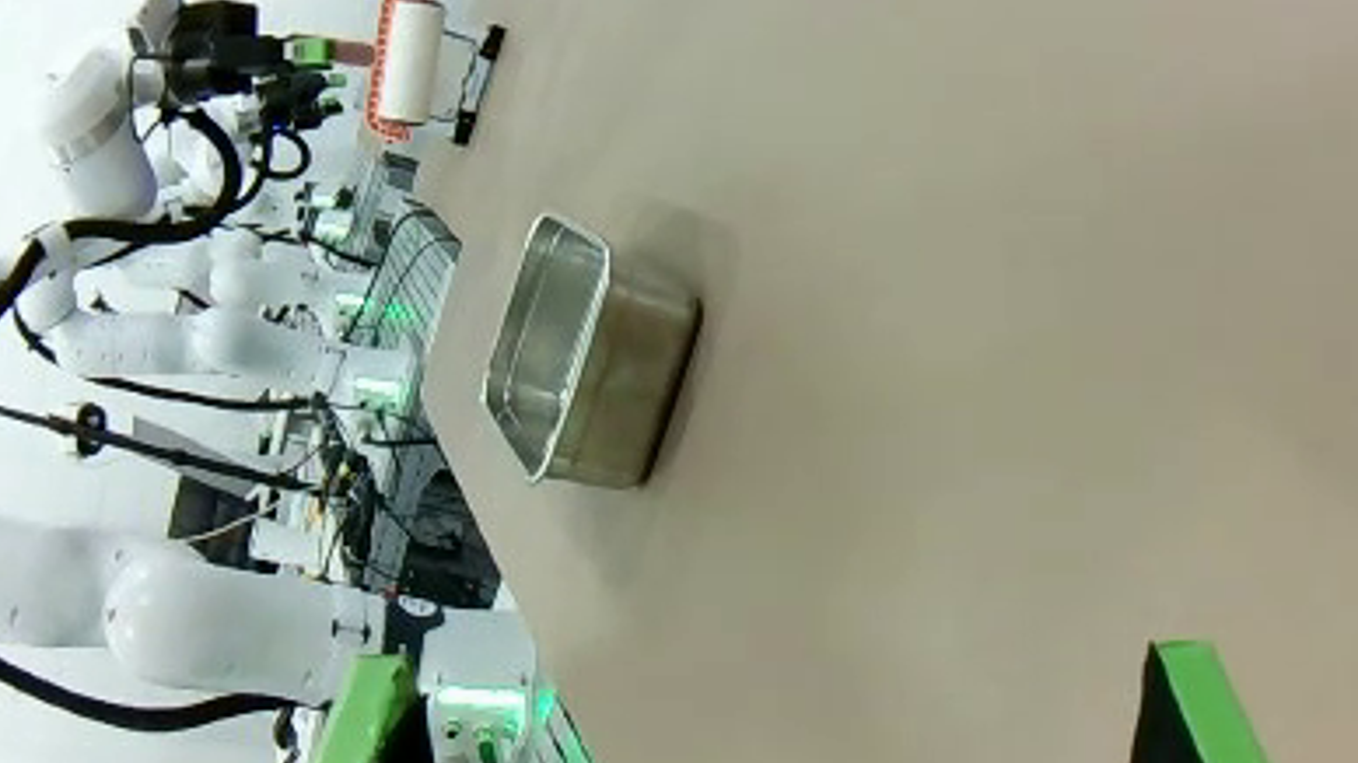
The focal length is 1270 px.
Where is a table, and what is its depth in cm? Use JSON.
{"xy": [1261, 117], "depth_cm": 32.8}
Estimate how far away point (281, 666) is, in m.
1.000
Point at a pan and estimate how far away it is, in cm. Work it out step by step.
Location: (589, 351)
Edges: (550, 481), (622, 258)
Apparent size = sqrt((622 - 550)^2 + (481 - 258)^2) = 234 px
Physical size ≈ 11.6 cm
Depth = focal length * physical size / apparent size = 1270 * 11.6 / 234 = 63.0 cm
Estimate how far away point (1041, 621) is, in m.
0.354
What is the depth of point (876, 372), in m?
0.470
